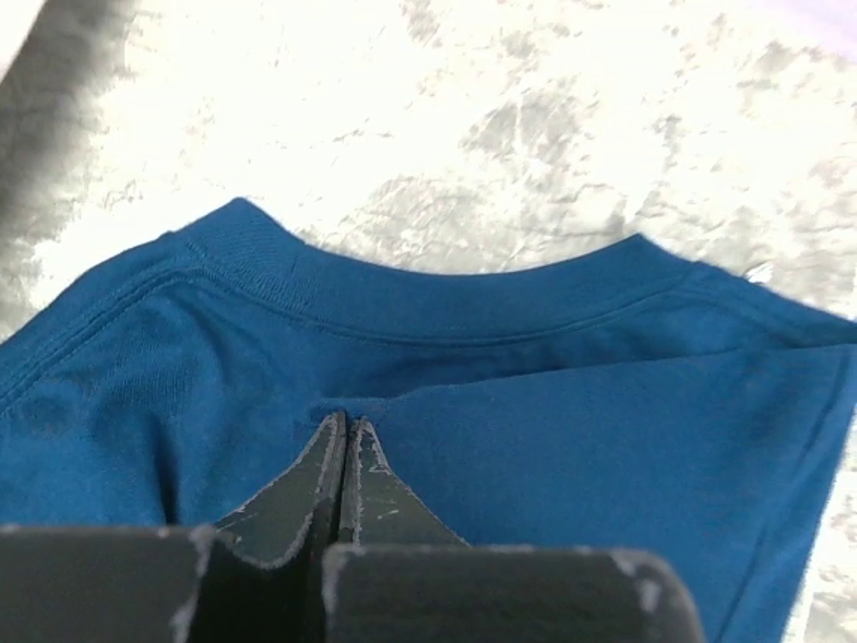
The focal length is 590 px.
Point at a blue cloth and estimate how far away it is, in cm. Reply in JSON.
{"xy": [625, 395], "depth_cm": 20.7}
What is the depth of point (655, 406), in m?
0.209
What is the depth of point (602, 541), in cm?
20.8
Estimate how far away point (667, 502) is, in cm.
21.0
